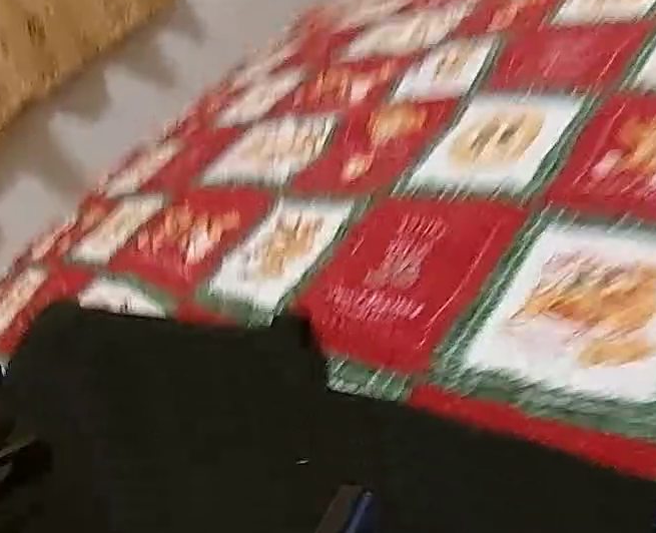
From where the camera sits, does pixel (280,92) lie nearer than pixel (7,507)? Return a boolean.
false
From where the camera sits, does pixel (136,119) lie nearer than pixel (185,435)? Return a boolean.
false
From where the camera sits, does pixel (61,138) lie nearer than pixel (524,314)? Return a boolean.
false
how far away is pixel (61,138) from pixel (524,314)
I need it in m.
The real-world distance between pixel (524,314) and pixel (61,138) is approximately 1.434 meters.
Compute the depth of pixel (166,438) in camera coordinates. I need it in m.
Pixel (166,438) is at a depth of 0.229 meters.
